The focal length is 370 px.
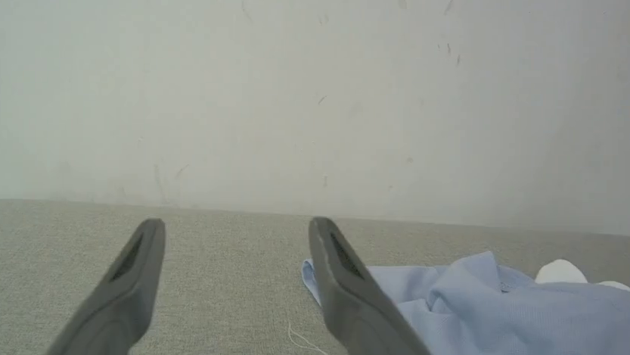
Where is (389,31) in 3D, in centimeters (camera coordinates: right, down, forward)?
(9.7, -19.6, 52.1)

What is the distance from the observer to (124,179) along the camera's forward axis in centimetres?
54.4

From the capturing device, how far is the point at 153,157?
53.8 cm

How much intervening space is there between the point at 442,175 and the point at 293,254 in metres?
0.356

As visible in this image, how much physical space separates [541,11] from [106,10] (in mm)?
582

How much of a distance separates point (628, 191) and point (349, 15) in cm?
58.9

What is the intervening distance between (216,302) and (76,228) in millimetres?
190

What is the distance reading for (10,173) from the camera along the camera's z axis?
50.5 cm

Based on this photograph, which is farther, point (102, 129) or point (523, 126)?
point (523, 126)

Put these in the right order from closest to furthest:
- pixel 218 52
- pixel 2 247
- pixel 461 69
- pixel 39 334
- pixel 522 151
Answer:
1. pixel 39 334
2. pixel 2 247
3. pixel 218 52
4. pixel 461 69
5. pixel 522 151

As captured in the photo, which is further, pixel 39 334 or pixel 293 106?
pixel 293 106

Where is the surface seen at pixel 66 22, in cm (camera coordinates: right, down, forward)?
(-32.3, -20.4, 43.6)

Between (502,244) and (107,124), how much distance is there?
1.785ft

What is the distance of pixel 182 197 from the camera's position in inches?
22.61

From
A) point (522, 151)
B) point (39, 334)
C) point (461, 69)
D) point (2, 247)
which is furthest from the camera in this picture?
point (522, 151)

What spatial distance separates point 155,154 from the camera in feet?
1.759

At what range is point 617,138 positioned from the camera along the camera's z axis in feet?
2.178

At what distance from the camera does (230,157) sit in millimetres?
560

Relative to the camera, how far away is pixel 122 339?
67 millimetres

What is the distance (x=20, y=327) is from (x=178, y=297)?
4.42 inches

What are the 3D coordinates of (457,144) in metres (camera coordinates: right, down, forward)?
(0.215, -0.050, 0.618)

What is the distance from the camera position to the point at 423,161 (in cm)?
62.2
